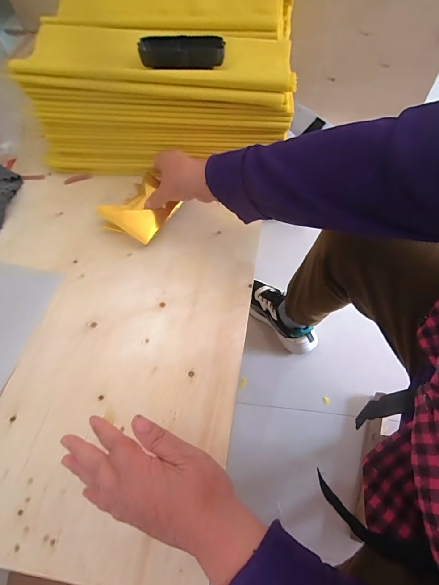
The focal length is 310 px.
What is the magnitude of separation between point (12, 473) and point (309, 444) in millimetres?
590

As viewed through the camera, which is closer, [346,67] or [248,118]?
[248,118]

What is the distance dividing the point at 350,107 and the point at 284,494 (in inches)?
38.29

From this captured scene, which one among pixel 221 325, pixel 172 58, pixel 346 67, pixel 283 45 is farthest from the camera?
pixel 346 67

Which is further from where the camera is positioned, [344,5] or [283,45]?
[344,5]

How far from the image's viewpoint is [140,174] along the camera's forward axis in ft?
1.770

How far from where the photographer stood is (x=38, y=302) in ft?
1.402

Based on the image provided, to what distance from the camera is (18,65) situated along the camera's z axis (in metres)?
0.453

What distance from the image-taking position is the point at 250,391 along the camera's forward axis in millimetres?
742

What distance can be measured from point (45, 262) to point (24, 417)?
0.218 m

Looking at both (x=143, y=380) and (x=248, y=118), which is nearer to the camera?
(x=143, y=380)

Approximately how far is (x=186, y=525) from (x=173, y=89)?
0.490 m

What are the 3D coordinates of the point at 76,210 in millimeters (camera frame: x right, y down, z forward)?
(-229, -127, 517)

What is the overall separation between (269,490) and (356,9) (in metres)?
1.043

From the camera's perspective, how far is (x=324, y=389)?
746 mm

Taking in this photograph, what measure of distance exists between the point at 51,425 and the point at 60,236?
280 millimetres

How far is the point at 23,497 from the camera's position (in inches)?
12.00

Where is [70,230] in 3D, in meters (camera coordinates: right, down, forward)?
(-0.228, -0.090, 0.494)

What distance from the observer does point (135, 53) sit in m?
0.447

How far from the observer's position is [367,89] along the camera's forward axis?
80.1 cm

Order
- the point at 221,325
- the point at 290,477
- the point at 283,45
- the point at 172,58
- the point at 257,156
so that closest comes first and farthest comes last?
the point at 257,156, the point at 221,325, the point at 172,58, the point at 283,45, the point at 290,477

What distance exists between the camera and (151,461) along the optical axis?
22.8 centimetres

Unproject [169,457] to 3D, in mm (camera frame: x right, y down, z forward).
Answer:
(-39, 130, 227)
